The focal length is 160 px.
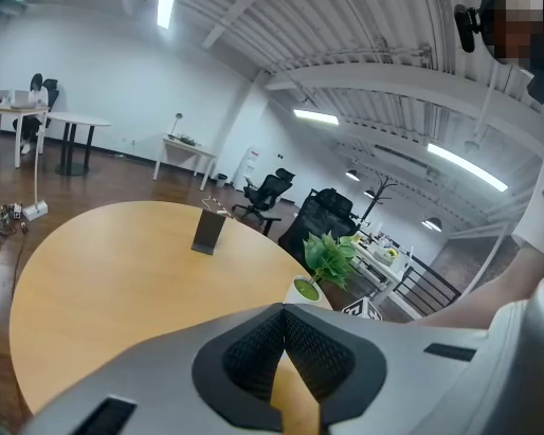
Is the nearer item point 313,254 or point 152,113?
point 313,254

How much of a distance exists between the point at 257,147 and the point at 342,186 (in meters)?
3.267

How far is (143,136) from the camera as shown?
8.640ft

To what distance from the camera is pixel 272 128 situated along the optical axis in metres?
4.247

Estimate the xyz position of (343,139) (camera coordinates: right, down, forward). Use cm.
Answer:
(237.1, -266.2, 476.4)

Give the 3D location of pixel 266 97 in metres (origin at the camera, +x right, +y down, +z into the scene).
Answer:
(-0.176, -2.944, 3.411)

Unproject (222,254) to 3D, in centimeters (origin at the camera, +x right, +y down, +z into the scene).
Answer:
(-19.3, 14.4, 60.3)

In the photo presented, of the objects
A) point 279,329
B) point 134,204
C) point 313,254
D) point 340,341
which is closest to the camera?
point 340,341

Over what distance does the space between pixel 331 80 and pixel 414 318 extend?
466.0cm

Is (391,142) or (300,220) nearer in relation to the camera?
(300,220)

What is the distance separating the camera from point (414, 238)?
3.905 metres

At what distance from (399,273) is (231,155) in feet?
13.368

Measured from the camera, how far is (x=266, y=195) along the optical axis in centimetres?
268.6

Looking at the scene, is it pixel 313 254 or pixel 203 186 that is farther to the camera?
pixel 203 186

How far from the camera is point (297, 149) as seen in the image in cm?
511.2

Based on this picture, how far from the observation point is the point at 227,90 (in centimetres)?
302.9

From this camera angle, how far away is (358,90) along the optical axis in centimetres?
220.7

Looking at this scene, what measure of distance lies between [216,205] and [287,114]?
11.364 feet

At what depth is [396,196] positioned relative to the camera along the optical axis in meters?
4.413

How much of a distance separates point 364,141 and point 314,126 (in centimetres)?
156.9

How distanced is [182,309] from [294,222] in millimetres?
1195

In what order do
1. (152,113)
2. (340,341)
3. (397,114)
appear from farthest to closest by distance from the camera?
1. (152,113)
2. (397,114)
3. (340,341)

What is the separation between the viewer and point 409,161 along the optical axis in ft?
9.652
